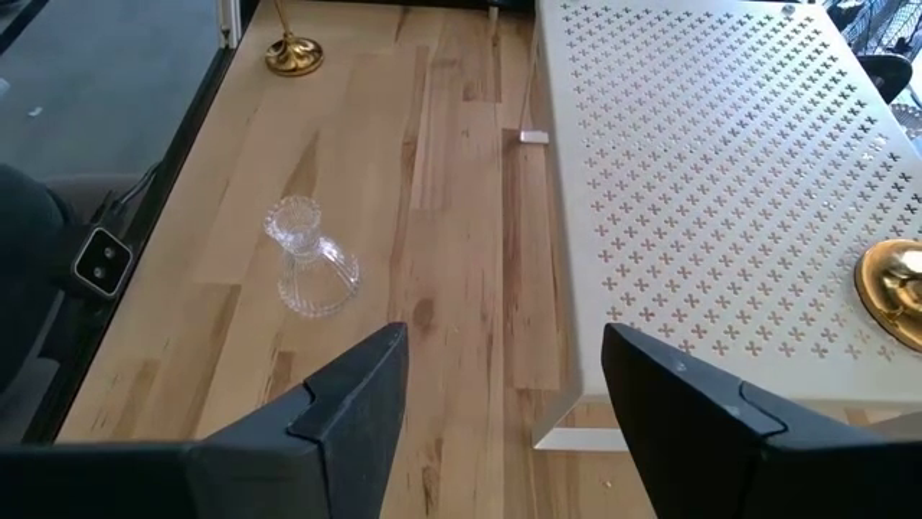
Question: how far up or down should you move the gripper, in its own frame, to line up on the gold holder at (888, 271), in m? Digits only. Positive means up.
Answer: -0.034

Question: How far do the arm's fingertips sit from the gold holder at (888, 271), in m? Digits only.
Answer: 0.241

